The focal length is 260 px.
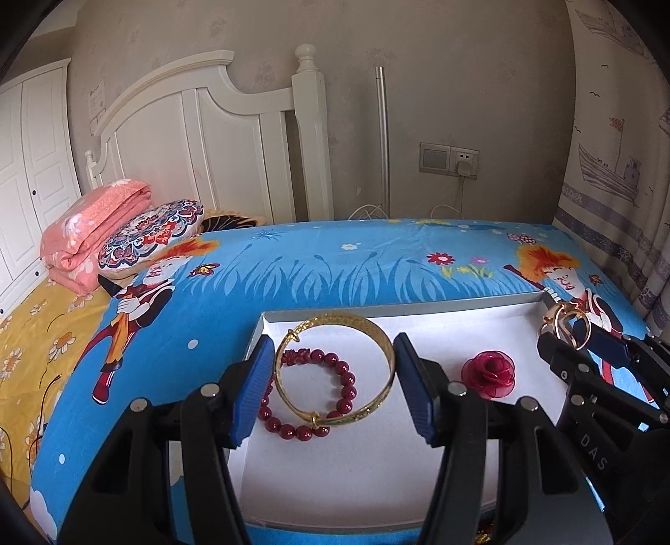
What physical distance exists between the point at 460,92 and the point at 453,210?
14.17 inches

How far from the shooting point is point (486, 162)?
59.5 cm

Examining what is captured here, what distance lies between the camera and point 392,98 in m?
0.573

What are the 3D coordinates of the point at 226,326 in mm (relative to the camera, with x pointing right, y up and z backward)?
(-112, -53, -250)

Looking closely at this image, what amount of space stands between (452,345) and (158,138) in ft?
3.769

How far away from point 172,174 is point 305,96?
63.3 centimetres

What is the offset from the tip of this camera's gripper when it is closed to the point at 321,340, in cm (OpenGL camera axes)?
(-1.1, -2.0, -8.5)

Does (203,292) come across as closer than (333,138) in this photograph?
Yes

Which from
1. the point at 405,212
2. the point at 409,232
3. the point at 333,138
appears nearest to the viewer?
the point at 409,232

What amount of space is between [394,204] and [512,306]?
58.8 cm

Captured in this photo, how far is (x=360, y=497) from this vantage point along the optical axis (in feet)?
0.381

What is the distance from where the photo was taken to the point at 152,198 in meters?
0.920

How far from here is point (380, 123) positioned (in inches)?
21.84

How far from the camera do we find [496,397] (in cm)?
15.4

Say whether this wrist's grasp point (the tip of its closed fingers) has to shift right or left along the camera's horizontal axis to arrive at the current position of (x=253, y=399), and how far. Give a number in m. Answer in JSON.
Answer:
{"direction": "left", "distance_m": 0.027}

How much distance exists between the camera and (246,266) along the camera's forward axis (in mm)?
340

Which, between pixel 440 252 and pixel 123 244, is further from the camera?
pixel 123 244

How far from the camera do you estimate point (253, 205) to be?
82.7 centimetres

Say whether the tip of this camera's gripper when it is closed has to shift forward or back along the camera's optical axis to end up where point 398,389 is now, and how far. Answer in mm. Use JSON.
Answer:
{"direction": "forward", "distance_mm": 48}

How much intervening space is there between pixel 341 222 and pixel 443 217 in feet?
1.465

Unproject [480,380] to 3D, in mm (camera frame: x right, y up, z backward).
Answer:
(108, -77, -157)

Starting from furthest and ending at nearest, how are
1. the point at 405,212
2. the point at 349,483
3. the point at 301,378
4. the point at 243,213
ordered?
1. the point at 243,213
2. the point at 405,212
3. the point at 301,378
4. the point at 349,483

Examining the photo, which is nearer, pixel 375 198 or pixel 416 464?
pixel 416 464

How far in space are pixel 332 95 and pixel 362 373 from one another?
721mm

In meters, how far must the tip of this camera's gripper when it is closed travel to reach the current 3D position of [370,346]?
0.089

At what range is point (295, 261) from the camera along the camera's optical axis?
342 millimetres

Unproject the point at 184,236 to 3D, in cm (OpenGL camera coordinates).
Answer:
(-38.0, 10.1, -57.4)
